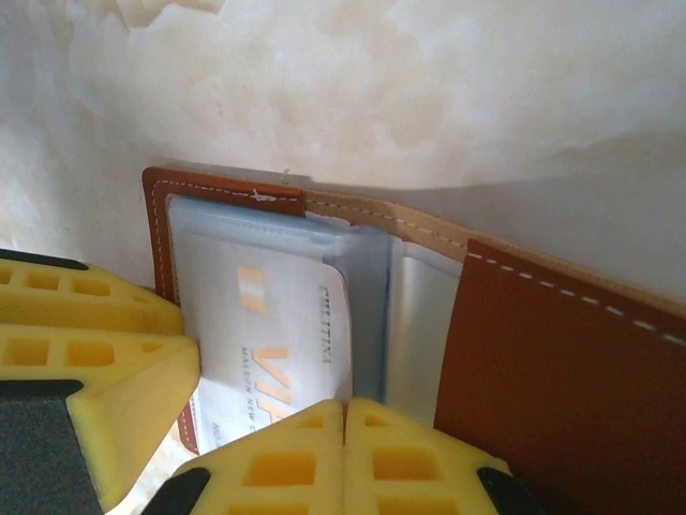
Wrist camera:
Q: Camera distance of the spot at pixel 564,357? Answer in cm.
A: Approximately 6.5 centimetres.
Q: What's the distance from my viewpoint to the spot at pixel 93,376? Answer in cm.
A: Approximately 8.9 centimetres.
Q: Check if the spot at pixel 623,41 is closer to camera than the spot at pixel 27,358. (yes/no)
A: Yes.
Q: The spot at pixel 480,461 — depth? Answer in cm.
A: Approximately 6.6 centimetres.
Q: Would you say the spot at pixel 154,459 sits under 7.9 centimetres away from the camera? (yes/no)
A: No.
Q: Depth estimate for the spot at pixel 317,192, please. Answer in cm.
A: Approximately 9.5 centimetres.
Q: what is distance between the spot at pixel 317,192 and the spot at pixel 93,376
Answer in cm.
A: Approximately 6.2 centimetres.
